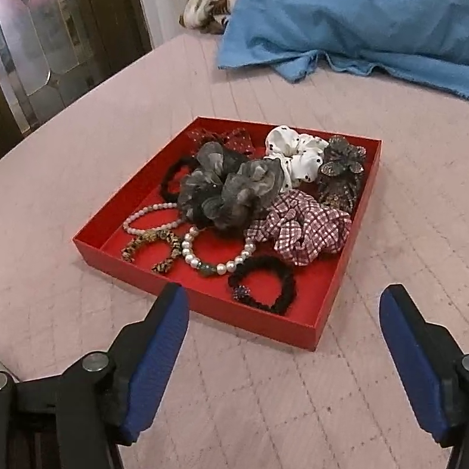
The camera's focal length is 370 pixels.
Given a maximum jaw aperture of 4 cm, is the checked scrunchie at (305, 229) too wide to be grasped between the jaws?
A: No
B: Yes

B

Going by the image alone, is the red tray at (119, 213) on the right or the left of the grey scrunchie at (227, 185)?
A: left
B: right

A

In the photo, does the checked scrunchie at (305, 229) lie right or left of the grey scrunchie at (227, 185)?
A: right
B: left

A

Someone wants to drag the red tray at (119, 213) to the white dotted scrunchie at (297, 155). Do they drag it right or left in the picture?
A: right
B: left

A

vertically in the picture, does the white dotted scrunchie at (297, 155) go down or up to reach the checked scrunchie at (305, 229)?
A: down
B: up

A

